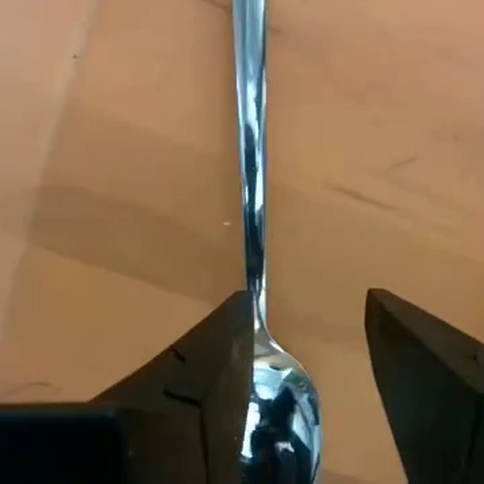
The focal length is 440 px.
camera-to-silver spoon at (249, 160) distance - 125 millimeters
up-down alignment to the silver spoon at (249, 160), tool frame - up: 33 millimeters
the silver spoon at (249, 160) lateral side relative to the gripper - left
